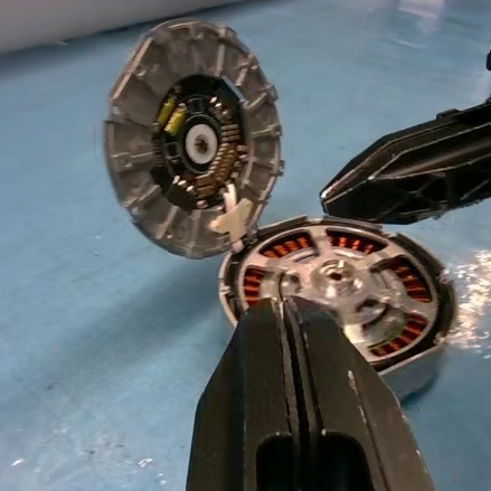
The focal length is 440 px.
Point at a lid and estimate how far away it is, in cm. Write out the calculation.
Pixel: (192, 138)
Edge pixels: (185, 18), (200, 258)
Span in the image = √((200 - 185)² + (258 - 18)²) = 240 px
Real span ≈ 8.8 cm
Distance from the camera = focal length × real span / span in the image = 440 × 8.8 / 240 = 16.1 cm
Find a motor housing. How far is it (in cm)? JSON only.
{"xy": [407, 356], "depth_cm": 15.3}
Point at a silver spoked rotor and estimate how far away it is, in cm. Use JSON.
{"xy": [338, 281], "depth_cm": 17.8}
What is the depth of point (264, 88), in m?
0.185
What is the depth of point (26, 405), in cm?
17.1
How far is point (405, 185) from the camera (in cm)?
14.4
